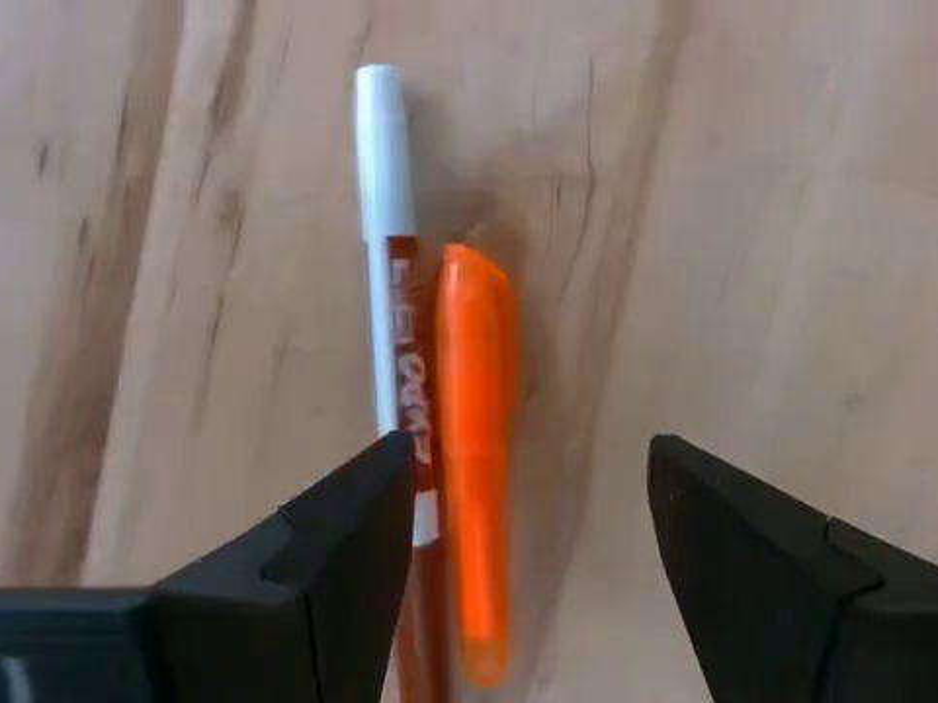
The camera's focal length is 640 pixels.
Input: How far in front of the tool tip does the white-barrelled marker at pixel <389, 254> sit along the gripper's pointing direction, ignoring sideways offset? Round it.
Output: 2cm
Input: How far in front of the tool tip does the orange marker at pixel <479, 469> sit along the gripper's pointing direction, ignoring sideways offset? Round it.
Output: 1cm
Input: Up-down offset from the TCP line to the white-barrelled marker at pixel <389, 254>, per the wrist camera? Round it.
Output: up: 3cm
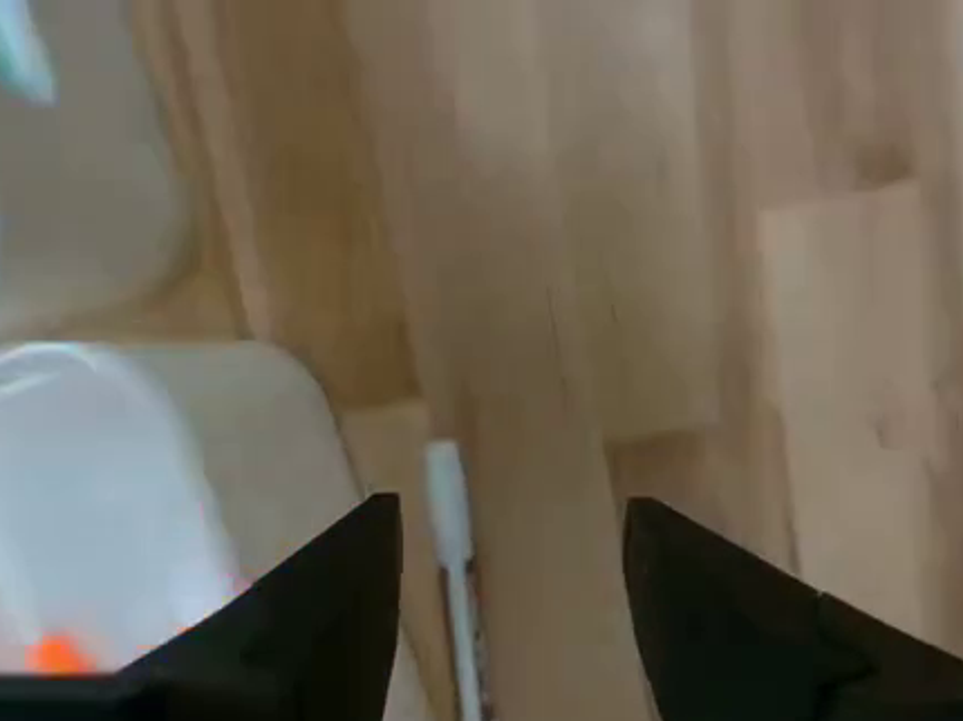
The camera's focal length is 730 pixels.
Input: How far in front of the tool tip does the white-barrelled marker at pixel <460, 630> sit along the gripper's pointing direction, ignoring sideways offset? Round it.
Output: 7cm
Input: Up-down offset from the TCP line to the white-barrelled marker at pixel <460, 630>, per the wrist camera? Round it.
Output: down: 7cm
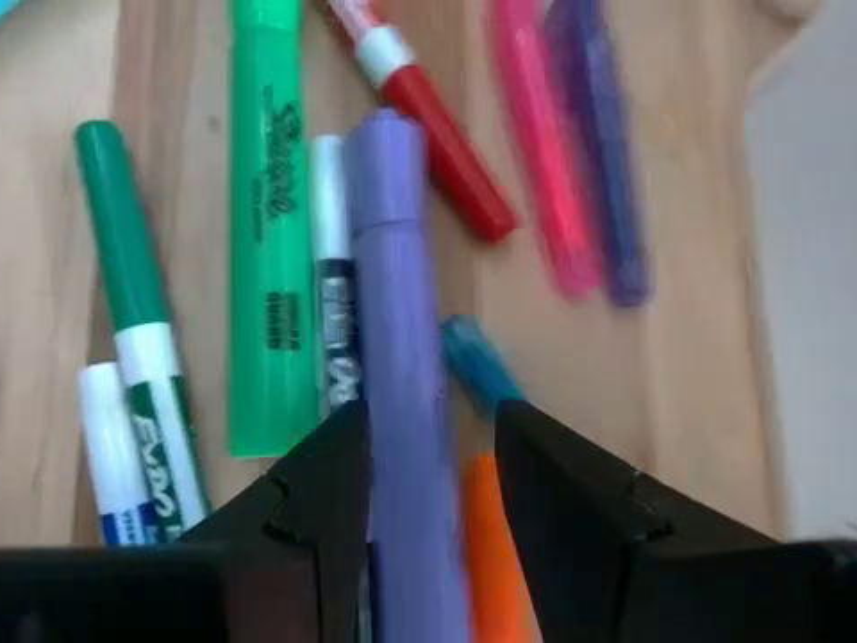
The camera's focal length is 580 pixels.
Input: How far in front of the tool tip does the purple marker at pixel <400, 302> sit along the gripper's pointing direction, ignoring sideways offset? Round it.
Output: 2cm
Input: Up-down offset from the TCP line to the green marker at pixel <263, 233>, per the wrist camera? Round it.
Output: up: 3cm
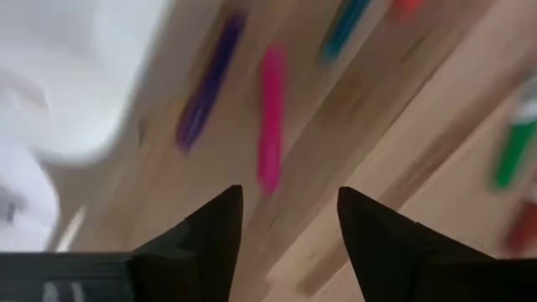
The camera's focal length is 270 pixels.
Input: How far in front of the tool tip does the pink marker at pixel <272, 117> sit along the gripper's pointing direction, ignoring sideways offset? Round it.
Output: 7cm
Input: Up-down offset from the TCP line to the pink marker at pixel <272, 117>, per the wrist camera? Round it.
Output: up: 2cm
